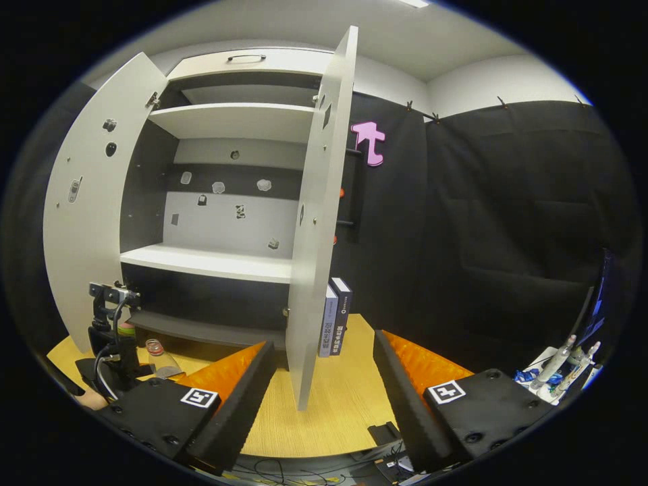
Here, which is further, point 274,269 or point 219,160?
point 219,160

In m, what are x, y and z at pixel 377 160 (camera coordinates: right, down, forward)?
(0.283, -0.488, 1.033)

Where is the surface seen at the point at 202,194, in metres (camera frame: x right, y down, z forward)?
(-0.439, -0.202, 0.673)

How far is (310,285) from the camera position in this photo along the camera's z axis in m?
0.246

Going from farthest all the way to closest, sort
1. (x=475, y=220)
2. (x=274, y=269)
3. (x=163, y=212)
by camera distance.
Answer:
(x=475, y=220)
(x=163, y=212)
(x=274, y=269)

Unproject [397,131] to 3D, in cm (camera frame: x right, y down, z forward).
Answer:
(42.8, -73.8, 104.6)

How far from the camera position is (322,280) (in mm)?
227

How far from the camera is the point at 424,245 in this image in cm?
109.5

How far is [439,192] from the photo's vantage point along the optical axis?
103.8 centimetres

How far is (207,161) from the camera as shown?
66.3 centimetres

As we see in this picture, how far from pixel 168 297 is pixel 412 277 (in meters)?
1.151

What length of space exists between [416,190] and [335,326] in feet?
2.971

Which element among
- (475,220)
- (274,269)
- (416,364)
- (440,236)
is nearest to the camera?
(416,364)

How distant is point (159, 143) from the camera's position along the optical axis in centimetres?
46.8

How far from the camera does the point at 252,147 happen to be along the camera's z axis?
70.2 cm

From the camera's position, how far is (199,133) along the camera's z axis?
22.53 inches

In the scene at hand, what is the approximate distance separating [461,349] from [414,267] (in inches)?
23.14

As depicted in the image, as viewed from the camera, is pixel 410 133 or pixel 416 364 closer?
pixel 416 364

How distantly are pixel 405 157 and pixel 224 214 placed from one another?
98.2 centimetres

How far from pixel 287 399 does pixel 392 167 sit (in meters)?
1.210

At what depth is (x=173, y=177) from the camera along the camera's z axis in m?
0.622

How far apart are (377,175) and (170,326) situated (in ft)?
3.697

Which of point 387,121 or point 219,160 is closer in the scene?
point 219,160
